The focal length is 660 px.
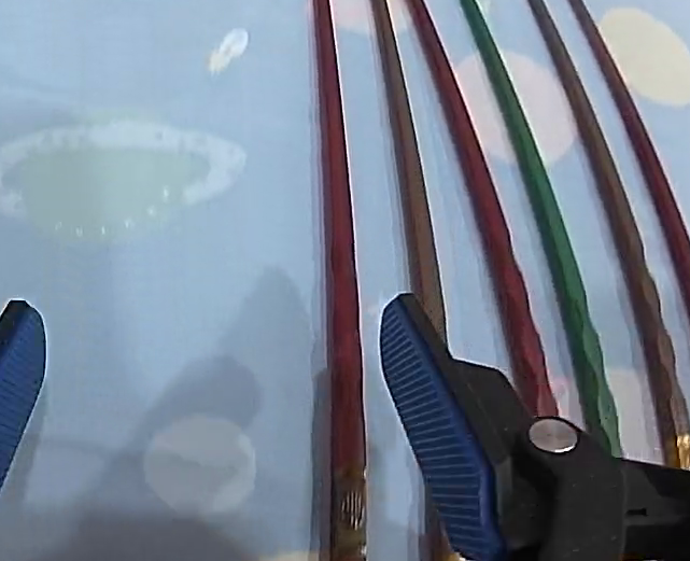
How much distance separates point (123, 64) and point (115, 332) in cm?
8.7

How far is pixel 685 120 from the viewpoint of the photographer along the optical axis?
0.750 ft

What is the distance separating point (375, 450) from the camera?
15.4 cm

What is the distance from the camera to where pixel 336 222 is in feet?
0.578

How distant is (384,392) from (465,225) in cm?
5.4

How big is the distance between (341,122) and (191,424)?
0.320 ft

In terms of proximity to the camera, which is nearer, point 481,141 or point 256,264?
point 256,264

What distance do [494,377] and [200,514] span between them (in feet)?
0.245

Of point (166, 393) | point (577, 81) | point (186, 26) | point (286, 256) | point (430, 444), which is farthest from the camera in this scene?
point (577, 81)

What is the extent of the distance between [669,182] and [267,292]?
144 mm

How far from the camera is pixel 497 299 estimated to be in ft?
0.583

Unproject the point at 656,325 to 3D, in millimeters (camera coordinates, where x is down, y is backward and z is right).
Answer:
(17, -182, 92)

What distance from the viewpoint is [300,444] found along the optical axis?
5.94 inches

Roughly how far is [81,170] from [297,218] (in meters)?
0.060

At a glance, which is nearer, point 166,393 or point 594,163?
point 166,393

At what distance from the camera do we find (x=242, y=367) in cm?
15.5

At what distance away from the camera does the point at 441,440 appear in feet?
0.323

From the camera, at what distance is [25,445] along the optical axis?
0.441ft

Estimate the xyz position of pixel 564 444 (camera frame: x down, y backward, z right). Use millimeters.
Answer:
(23, -85, 30)

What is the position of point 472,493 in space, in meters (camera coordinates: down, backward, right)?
(0.029, -0.085, 0.018)

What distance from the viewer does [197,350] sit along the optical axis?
0.507ft

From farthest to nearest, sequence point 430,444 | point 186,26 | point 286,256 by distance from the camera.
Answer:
point 186,26
point 286,256
point 430,444

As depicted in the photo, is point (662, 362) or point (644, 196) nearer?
point (662, 362)
